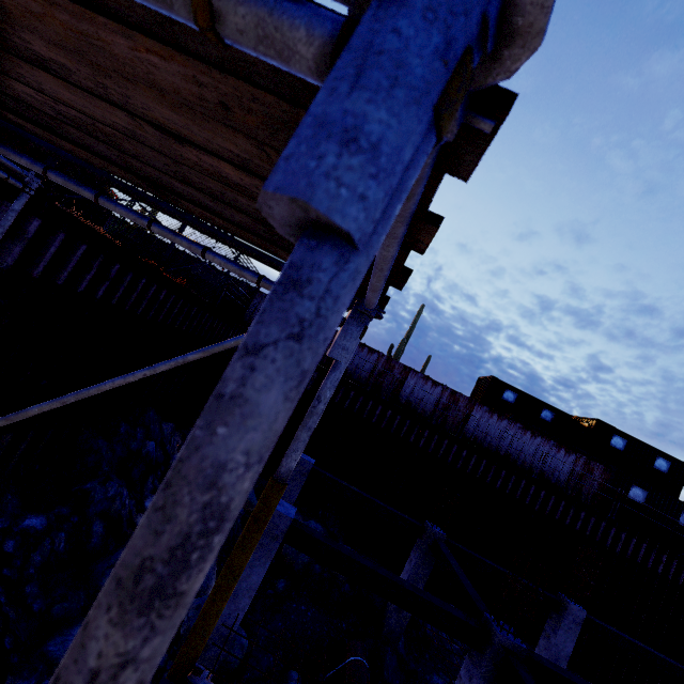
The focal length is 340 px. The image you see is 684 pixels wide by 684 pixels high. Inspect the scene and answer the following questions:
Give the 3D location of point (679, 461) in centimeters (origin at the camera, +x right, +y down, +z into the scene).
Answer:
(2067, 731, 2097)

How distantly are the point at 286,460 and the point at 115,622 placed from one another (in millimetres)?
1518

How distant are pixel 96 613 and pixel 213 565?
40.7 feet

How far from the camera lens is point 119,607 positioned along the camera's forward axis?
0.27m

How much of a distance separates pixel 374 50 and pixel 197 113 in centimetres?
81

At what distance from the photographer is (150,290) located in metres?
8.88

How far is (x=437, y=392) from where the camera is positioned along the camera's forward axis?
19.1 meters

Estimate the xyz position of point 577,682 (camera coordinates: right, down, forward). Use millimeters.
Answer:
(4474, 6462, 6492)

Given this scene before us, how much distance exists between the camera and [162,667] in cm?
743

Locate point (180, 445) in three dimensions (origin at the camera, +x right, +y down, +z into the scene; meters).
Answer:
(-6.43, 4.10, 13.59)

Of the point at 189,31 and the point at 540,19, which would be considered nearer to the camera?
the point at 540,19

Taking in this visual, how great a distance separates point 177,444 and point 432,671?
11901 mm

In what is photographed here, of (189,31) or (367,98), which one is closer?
(367,98)

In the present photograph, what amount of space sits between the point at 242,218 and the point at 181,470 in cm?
144

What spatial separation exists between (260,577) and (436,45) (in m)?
8.07

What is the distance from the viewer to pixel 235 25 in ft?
1.21

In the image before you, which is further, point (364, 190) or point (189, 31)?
point (189, 31)

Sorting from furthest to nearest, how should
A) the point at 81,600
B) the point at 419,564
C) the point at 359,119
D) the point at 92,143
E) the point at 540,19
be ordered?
the point at 419,564, the point at 81,600, the point at 92,143, the point at 540,19, the point at 359,119

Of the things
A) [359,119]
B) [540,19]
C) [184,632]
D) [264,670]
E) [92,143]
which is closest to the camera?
[359,119]

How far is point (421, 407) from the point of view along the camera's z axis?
62.2 ft

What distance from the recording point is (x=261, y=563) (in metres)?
6.62

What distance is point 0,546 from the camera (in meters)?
6.52

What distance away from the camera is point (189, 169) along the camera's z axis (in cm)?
130
